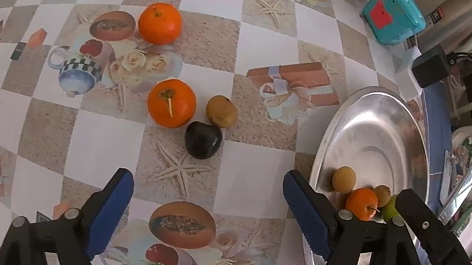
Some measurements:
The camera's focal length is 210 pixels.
Is the small brown fruit near (x=222, y=111) narrower than a width of 4.3 centimetres? True or false?
True.
In the camera's frame, what displacement brings the dark plum near (x=203, y=140) to where the small brown fruit near (x=222, y=111) is? Give left/right, up/down and forward/back. Measure in centimetres.
1.3 centimetres right / 2.0 centimetres up / 0.7 centimetres forward.
How do I get the tangerine near (x=171, y=103) to the location of the dark plum near (x=203, y=140)? Answer in camera directions: left/right, up/down, forward/back. Measure in centimetres.
2.2 centimetres right / 2.6 centimetres down / 0.7 centimetres forward.
